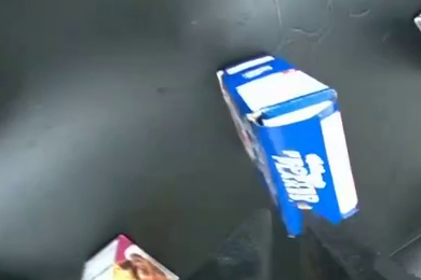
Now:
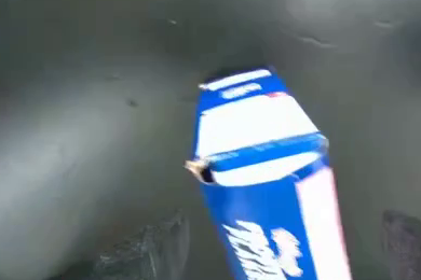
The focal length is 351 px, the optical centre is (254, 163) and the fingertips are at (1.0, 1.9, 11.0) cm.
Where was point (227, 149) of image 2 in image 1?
[271, 103]
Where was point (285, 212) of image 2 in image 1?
[314, 141]
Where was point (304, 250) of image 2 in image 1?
[326, 167]
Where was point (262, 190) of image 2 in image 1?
[299, 126]
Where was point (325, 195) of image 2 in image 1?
[338, 127]
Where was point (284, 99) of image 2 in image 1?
[295, 73]
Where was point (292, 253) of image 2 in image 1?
[318, 170]
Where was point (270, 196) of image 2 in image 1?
[304, 130]
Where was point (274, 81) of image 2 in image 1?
[282, 62]
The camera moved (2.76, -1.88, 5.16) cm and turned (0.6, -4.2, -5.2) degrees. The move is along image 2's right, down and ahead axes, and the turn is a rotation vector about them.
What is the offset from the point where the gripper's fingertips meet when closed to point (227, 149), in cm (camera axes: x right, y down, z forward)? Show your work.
Same point in image 1: (271, 103)
Lens distortion: small
With the camera's turn undone = (271, 103) rotated by (-0.6, 4.2, 5.2) degrees = (302, 109)
Shift in x = 302 - 227 = 75 px
Pixels from centre = 302 - 254 = 48 px
Depth = (focal length × move right - pixels from centre × move ahead) / shift = (351 × 2.76 - 48 × 5.16) / 75 = (968.76 - 247.68) / 75 = 721.08 / 75 = 9.6 cm
Right of the camera = (x - centre x) × depth / focal length = (227 - 254) × 9.6 / 351 = -0.7 cm
Down from the camera = (y - centre y) × depth / focal length = (149 - 163) × 9.6 / 351 = -0.4 cm
Offset = (right, down, depth) - fingertips = (-0.7, -0.4, 9.6) - (1.0, 1.9, 11.0) = (-1.7, -2.3, -1.4) cm
Between the fingers? no
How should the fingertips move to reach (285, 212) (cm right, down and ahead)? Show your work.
Same point in image 1: (314, 141)
Lens distortion: small
With the camera's turn undone = (314, 141) rotated by (-0.6, 4.2, 5.2) degrees = (342, 151)
Shift in y = 151 - 212 = -61 px
Pixels from centre = 151 - 163 = -12 px
Depth = (focal length × move down - pixels from centre × move ahead) / shift = (351 × (-1.88) - (-12) × 5.16) / (-61) = (-659.88 - (-61.92)) / (-61) = -597.96 / (-61) = 9.8 cm
Right of the camera = (x - centre x) × depth / focal length = (285 - 254) × 9.8 / 351 = 0.9 cm
Down from the camera = (y - centre y) × depth / focal length = (212 - 163) × 9.8 / 351 = 1.4 cm
Offset = (right, down, depth) - fingertips = (0.9, 1.4, 9.8) - (1.0, 1.9, 11.0) = (-0.1, -0.5, -1.2) cm
Between the fingers? yes
